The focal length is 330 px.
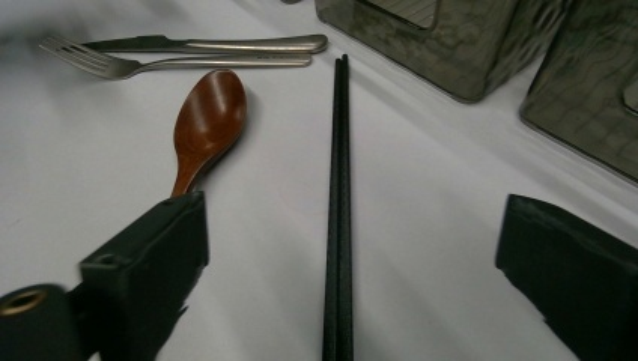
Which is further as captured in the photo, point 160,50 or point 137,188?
point 160,50

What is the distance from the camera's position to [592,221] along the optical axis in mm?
139

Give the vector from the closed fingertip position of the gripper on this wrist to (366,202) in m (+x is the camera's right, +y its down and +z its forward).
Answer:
(0.014, 0.004, 0.045)

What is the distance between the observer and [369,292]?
0.436ft

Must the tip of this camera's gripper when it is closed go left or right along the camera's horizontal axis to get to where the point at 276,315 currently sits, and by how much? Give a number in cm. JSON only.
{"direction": "left", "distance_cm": 2.6}

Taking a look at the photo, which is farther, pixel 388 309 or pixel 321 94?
pixel 321 94

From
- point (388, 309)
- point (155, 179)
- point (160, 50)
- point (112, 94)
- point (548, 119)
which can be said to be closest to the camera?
point (388, 309)

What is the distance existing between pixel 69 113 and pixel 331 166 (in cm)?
19.3

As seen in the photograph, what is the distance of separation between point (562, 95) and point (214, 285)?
0.180 m

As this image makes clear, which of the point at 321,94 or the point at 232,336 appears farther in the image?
the point at 321,94

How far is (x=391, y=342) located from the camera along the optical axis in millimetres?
121

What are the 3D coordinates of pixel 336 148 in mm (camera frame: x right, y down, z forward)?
(10, -17, 178)

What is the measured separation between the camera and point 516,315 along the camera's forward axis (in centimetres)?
12.2

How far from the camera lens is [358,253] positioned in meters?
0.143

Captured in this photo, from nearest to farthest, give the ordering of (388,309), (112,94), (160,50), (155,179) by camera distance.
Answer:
(388,309) → (155,179) → (112,94) → (160,50)

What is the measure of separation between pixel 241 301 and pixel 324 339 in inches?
1.50

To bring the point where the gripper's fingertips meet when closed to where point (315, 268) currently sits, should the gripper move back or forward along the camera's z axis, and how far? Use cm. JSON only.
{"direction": "forward", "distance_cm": 2.9}

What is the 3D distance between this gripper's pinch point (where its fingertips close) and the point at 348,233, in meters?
0.039

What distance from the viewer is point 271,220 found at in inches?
6.23

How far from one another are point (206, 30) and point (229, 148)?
138 mm

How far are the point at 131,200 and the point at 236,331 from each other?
0.314 ft

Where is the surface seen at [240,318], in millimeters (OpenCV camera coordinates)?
(-32, 56, 133)

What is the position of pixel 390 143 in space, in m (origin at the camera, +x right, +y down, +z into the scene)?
(0.039, -0.020, 0.177)

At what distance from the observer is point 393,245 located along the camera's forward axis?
143 mm

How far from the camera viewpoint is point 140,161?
0.192 meters

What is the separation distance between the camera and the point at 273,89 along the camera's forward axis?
21.5cm

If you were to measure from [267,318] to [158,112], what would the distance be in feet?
0.513
